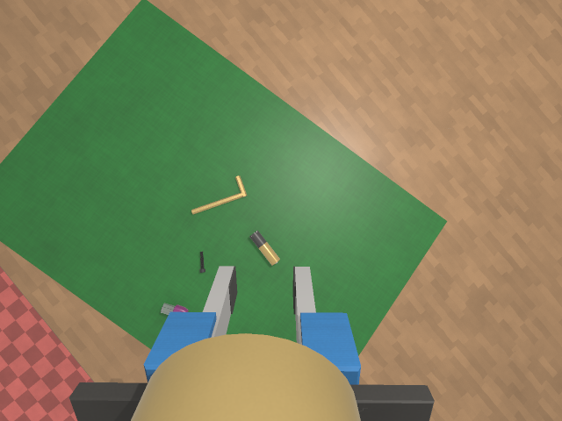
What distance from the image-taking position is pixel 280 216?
43.9 centimetres

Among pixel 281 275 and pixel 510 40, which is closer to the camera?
pixel 281 275

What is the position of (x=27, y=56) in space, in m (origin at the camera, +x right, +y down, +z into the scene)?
(-0.347, -0.211, 0.431)

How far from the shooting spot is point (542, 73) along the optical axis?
485 mm

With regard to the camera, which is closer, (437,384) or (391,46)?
(437,384)

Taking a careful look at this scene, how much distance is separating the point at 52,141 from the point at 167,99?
16.3 cm

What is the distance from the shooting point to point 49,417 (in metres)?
1.108

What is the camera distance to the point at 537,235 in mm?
464

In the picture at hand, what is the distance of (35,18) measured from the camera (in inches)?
17.14

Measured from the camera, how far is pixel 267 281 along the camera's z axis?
1.413 ft

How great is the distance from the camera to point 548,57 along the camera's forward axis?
488 millimetres

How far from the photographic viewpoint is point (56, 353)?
1125 mm

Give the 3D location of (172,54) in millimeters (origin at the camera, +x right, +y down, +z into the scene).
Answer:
(-154, -221, 445)

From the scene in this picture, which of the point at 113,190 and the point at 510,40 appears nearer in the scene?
the point at 113,190

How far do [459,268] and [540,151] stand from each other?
0.725ft

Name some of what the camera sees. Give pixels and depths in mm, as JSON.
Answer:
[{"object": "hex key", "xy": [223, 200], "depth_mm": 429}, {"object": "bolt", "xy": [202, 263], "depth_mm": 421}, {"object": "plug", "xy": [173, 308], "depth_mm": 409}, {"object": "battery", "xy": [264, 247], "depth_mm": 420}]

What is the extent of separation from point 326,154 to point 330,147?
0.012m

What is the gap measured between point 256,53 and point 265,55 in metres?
0.013
